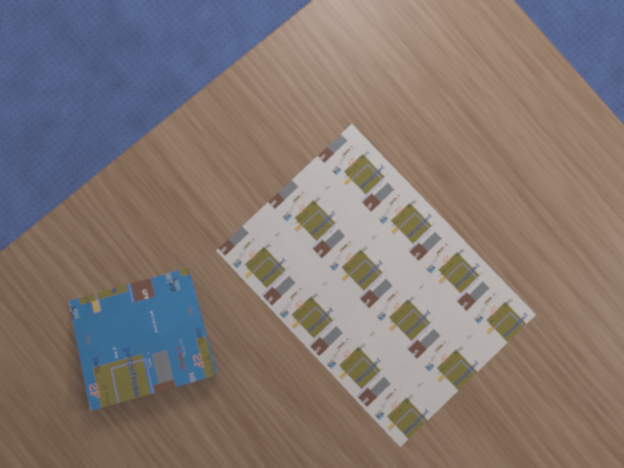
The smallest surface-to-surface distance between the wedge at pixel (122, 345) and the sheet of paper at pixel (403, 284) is 0.036m.
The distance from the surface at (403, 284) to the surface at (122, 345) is 0.317m.
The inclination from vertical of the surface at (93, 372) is 80°.
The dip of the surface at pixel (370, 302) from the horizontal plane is 0°.
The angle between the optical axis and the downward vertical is 5°.
